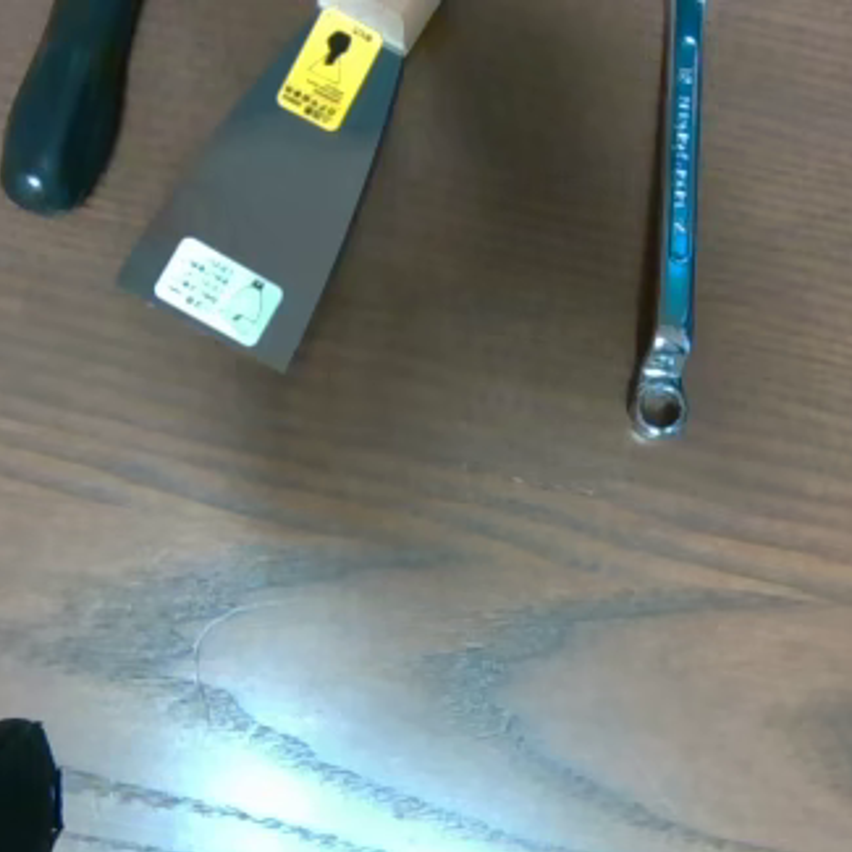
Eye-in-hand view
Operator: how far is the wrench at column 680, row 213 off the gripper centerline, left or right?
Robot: 57 mm to the right
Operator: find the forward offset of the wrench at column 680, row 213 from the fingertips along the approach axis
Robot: ~173 mm
